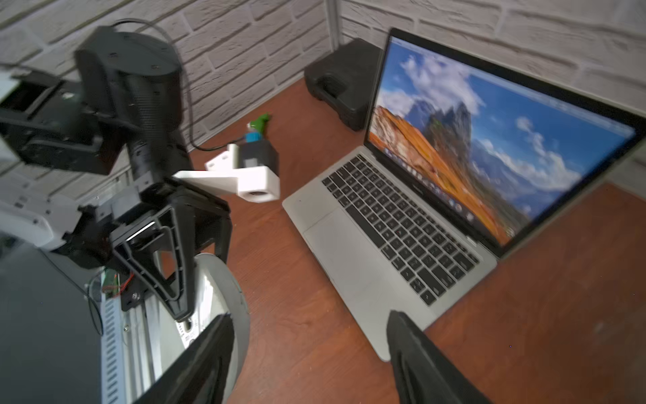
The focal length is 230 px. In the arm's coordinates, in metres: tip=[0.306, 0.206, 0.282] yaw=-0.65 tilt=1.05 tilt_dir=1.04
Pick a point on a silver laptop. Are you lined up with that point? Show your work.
Silver laptop: pixel (485, 146)
Going straight down, the gripper lands at: (351, 347)
Offset right in the picture: about 0.193 m
Offset up in the picture: about 0.198 m
Picture right, in the arm's axes = (cos(yaw), sin(yaw)) = (cos(-0.65), sin(-0.65)) = (0.796, -0.605)
Picture up, in the arm's axes = (-sin(yaw), cos(yaw)) = (0.605, 0.796)
Move = offset right * picture right + offset up * picture up = 0.193 * (0.796, -0.605) + 0.198 * (0.605, 0.796) = (0.273, 0.041) m
New position = tip + move = (0.306, 0.206) + (0.273, 0.041) = (0.579, 0.247) m
Length of the move = sqrt(0.273^2 + 0.041^2) = 0.276 m
Lined up (within 0.02 m)? 0.276 >= 0.02, so no
